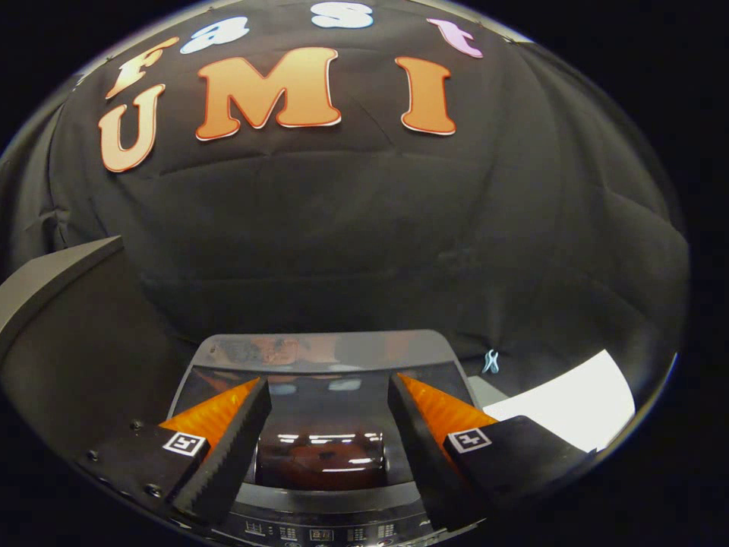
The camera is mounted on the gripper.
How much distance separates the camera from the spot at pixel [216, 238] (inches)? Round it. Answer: Roughly 23 in from the viewpoint.
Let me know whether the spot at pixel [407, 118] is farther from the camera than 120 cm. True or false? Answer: false
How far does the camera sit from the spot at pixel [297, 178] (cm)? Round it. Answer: The camera is 55 cm from the spot at pixel [297, 178].
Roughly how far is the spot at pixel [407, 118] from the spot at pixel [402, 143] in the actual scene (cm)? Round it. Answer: Approximately 9 cm.
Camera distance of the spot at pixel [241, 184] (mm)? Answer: 527 mm from the camera.
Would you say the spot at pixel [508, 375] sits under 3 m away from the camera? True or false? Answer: true
